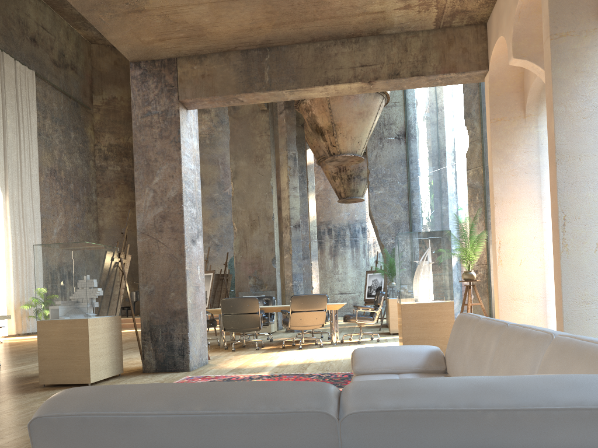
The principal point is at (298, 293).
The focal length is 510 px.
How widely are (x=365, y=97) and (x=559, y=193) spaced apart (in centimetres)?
689

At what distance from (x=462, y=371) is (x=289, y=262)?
9.81 m

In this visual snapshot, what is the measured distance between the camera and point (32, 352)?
9.86 meters

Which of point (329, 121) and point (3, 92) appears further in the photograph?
point (3, 92)

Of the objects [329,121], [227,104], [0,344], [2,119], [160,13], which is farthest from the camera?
[2,119]

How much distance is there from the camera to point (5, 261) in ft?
50.2

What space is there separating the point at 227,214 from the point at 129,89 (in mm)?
7174

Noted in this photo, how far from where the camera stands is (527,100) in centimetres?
571

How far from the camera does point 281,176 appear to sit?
40.7 feet

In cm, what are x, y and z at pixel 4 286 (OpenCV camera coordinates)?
(-866, -21, 1512)

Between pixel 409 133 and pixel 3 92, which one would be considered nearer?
pixel 3 92

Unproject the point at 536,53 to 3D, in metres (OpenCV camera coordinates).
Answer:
(2.25, -2.27, 4.86)

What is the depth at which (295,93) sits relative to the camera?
245 inches

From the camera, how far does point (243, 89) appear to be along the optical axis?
20.2 ft

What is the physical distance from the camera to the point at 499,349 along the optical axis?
1.99 m

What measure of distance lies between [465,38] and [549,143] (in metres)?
2.49

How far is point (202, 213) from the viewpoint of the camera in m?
20.2

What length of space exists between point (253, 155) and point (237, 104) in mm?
6896

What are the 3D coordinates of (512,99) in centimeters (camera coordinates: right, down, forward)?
(242, -220, 581)

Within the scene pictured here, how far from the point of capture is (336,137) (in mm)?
10316

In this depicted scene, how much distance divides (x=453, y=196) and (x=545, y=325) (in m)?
21.2

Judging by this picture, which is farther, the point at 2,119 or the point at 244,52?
the point at 2,119

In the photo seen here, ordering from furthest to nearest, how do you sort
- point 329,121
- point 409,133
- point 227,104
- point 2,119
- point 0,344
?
point 409,133, point 2,119, point 0,344, point 329,121, point 227,104
